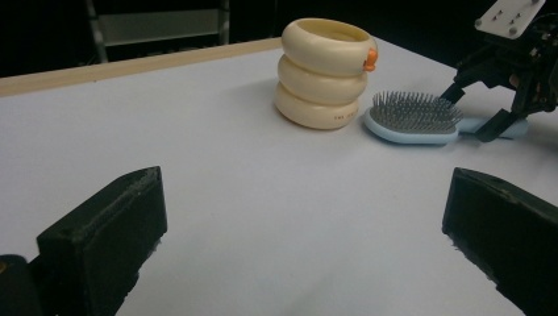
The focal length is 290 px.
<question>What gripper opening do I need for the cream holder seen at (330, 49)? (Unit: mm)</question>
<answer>About 97 mm.</answer>
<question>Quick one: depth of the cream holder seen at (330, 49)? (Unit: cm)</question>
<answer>About 27.1 cm.</answer>
